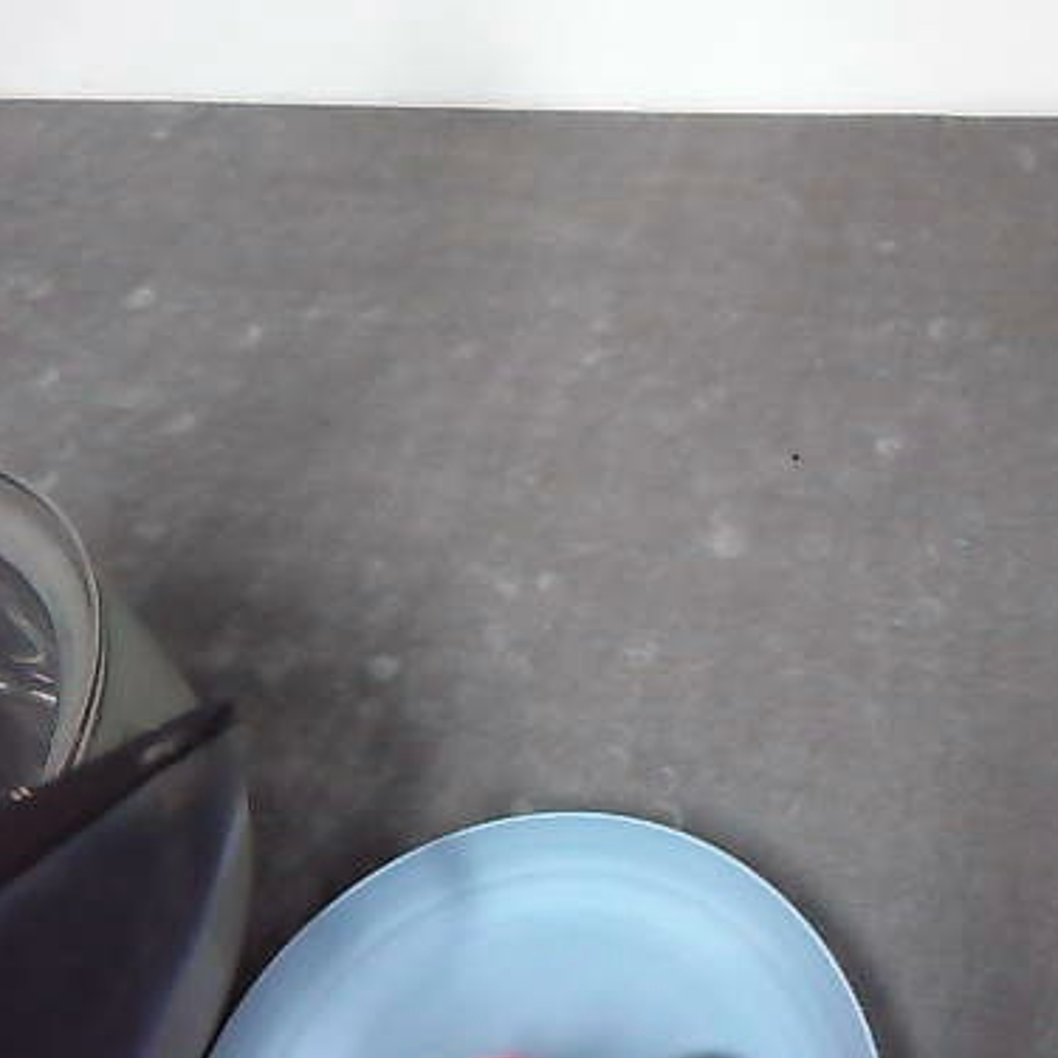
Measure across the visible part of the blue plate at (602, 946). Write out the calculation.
True span ≈ 17.7 cm
Edge pixels: (252, 991), (850, 991)
Apparent span = 850 − 252 = 598 px
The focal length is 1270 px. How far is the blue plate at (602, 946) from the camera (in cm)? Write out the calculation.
Distance = focal length × true span / apparent span = 1270 × 17.7 / 598 = 37.6 cm
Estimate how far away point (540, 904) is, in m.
0.41
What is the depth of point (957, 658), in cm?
47.2
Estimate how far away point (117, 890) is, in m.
0.10
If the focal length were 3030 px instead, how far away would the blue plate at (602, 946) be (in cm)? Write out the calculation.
Distance = focal length × true span / apparent span = 3030 × 17.7 / 598 = 89.7 cm
